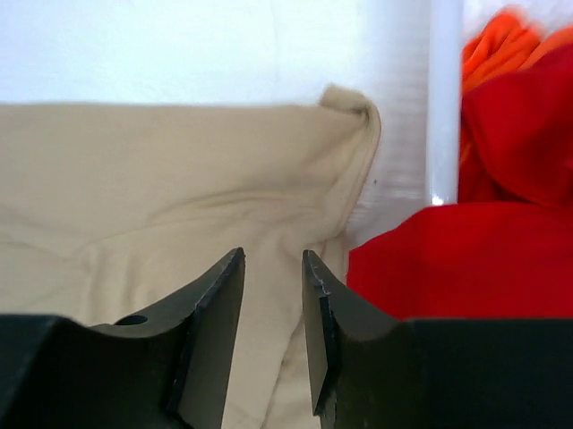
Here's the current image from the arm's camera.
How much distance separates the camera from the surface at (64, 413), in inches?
1.4 inches

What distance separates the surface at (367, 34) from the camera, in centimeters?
25.9 centimeters

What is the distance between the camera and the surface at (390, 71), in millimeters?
257 millimeters

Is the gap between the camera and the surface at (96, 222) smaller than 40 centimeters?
Yes

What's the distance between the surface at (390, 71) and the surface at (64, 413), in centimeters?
27.6 centimeters

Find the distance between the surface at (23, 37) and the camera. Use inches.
11.7 inches

